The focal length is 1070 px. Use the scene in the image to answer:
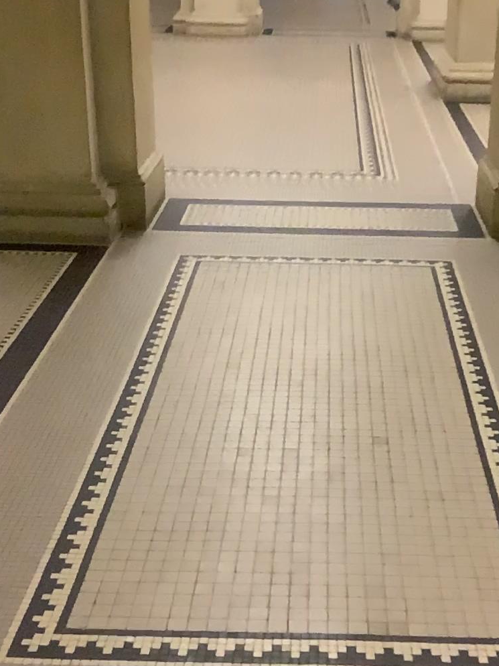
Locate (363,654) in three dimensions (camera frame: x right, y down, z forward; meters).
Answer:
(0.24, 0.68, 2.26)

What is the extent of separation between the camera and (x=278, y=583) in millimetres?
2501

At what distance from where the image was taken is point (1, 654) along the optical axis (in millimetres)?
2278

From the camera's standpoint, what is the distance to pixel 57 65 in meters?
4.86

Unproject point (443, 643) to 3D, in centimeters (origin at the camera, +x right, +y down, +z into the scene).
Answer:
(42, 67, 228)

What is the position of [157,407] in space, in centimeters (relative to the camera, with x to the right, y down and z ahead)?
(-29, 23, 336)

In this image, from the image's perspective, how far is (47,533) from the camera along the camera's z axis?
8.89 feet

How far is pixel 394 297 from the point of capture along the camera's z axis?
4.25 m

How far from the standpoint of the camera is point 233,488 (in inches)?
115

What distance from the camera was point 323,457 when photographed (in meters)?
3.06

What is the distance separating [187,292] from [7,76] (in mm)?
1376

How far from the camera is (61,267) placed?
15.2ft

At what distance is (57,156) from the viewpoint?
4.99m
